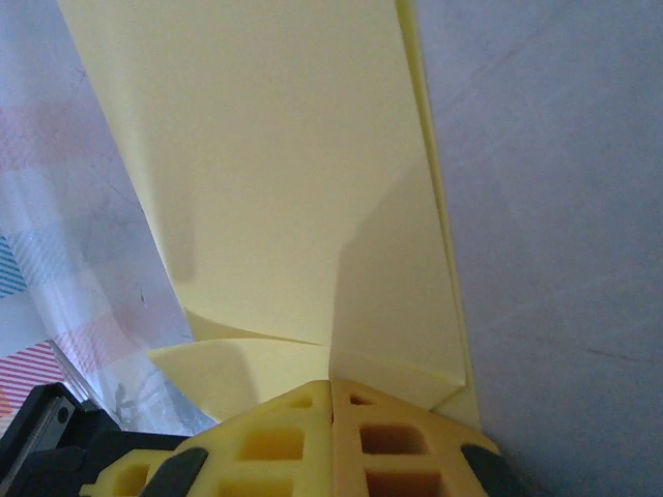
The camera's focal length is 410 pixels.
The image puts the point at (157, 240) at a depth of 13.9cm.
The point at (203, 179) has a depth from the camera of 10.2cm.
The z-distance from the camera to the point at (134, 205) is 14.5cm.
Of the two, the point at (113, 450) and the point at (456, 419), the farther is the point at (113, 450).
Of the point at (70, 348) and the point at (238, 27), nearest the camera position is the point at (238, 27).
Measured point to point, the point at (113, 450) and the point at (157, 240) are 7.4cm apart.
